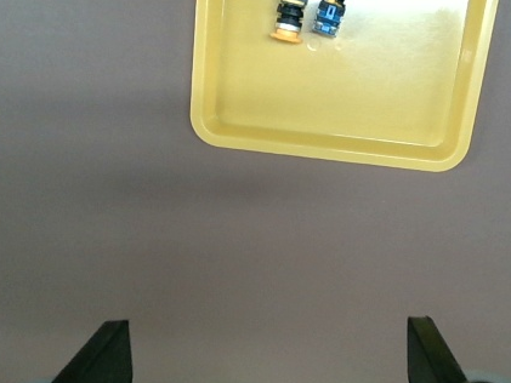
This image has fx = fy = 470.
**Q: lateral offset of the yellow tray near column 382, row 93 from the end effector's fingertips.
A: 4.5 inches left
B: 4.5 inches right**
B: 4.5 inches right

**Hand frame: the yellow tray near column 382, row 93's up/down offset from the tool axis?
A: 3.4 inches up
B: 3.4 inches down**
A: 3.4 inches up

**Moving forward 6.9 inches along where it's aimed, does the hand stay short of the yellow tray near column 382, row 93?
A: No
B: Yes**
B: Yes

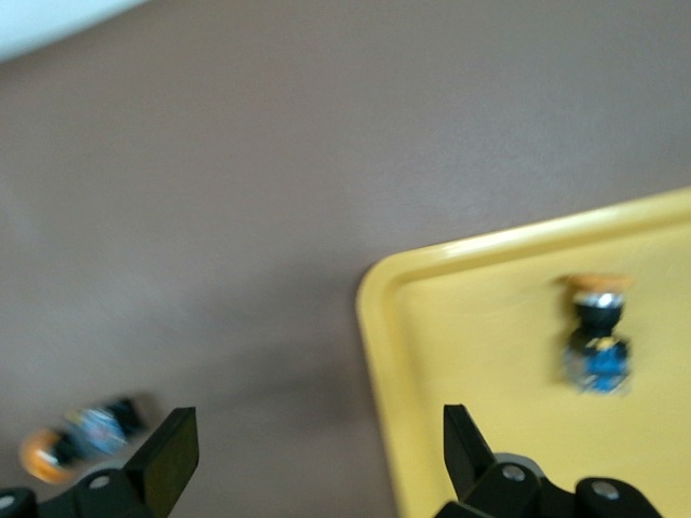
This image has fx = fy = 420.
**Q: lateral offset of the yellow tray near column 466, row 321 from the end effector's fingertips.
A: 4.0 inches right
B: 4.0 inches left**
A: 4.0 inches right

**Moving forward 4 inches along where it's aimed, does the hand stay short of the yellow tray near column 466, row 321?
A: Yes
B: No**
A: Yes

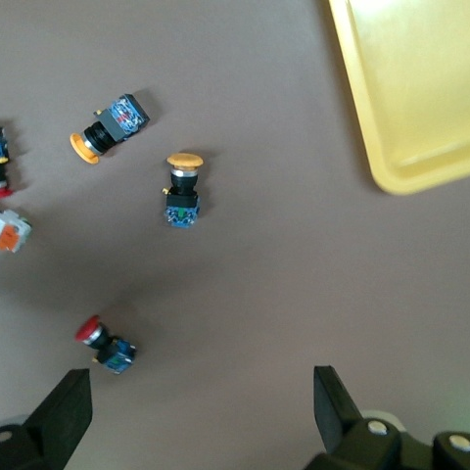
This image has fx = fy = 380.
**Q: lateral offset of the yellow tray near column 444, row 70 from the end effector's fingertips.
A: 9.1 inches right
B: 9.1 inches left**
A: 9.1 inches right

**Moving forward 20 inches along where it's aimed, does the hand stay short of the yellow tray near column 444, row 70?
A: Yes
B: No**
B: No

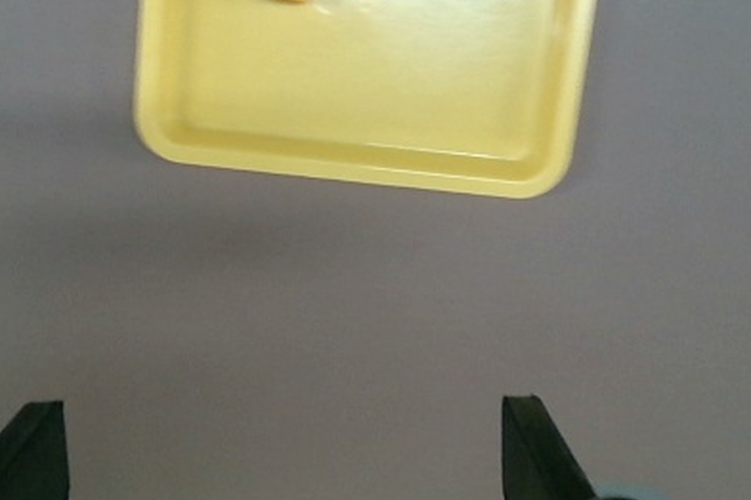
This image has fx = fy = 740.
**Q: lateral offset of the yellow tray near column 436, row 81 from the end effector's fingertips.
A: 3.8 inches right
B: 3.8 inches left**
A: 3.8 inches right

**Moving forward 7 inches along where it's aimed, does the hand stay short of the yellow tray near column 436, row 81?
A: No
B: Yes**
B: Yes

